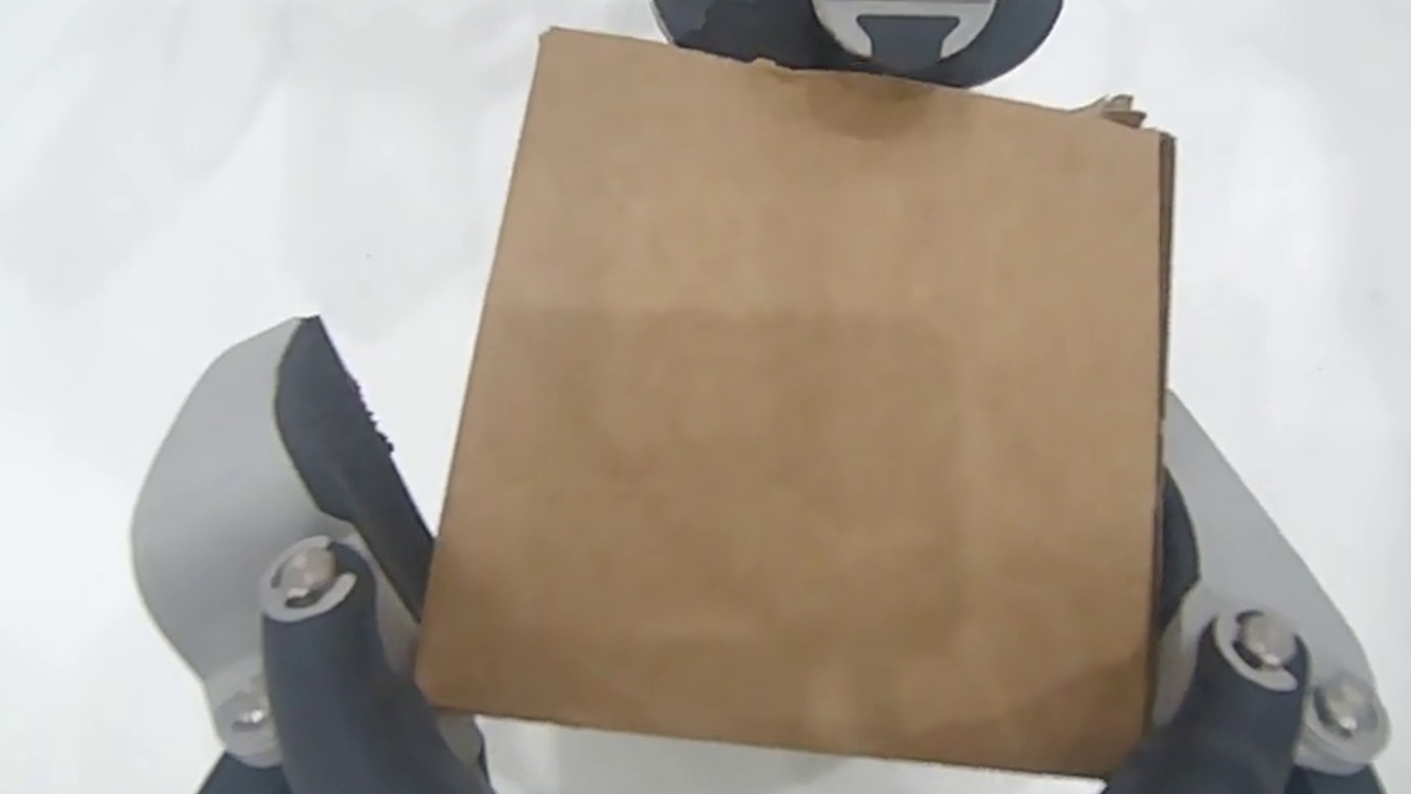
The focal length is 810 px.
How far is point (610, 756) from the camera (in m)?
0.155
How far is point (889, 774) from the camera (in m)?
0.158
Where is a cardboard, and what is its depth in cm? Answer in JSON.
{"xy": [809, 433], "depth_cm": 8.9}
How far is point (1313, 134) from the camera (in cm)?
20.3
